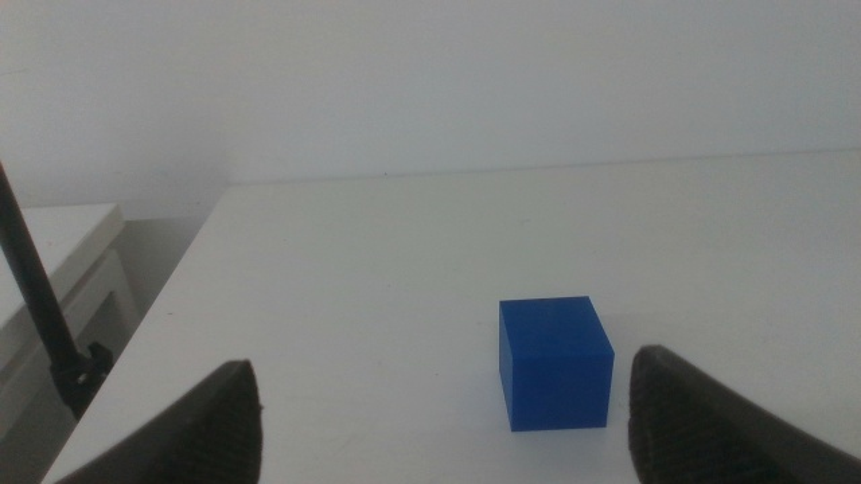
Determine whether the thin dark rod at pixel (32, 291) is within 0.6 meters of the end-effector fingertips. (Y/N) Y
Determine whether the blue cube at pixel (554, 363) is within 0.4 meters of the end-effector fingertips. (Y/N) Y
